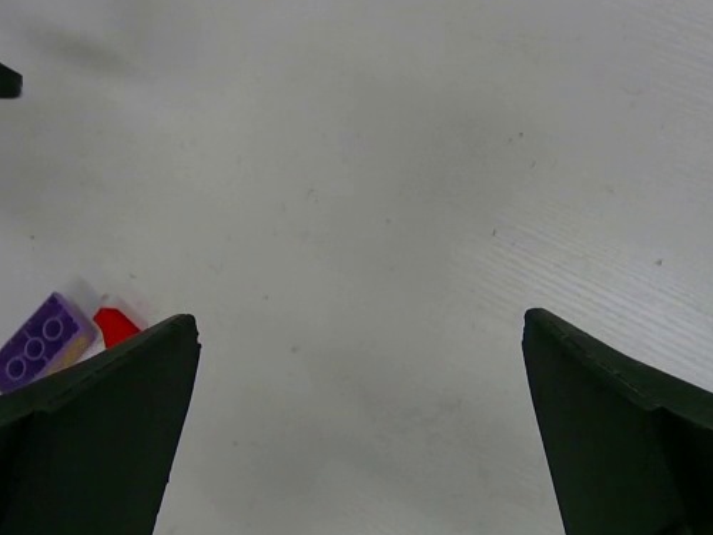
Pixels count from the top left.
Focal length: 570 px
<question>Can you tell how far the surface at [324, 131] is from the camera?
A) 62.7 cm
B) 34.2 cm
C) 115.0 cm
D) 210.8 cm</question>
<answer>B</answer>
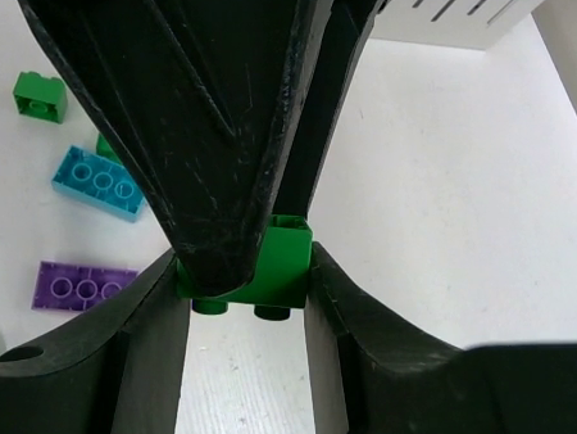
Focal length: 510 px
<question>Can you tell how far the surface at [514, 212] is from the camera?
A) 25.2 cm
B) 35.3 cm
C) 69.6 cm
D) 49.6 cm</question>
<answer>D</answer>
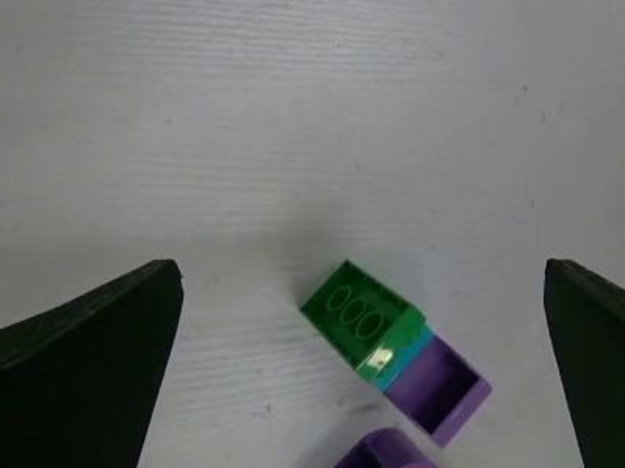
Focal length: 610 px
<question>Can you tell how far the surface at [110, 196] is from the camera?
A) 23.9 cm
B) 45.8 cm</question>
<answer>A</answer>
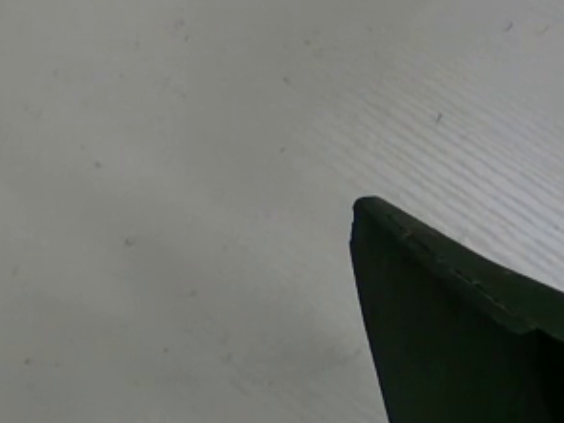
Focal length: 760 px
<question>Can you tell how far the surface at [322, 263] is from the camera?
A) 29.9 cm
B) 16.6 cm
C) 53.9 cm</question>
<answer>A</answer>
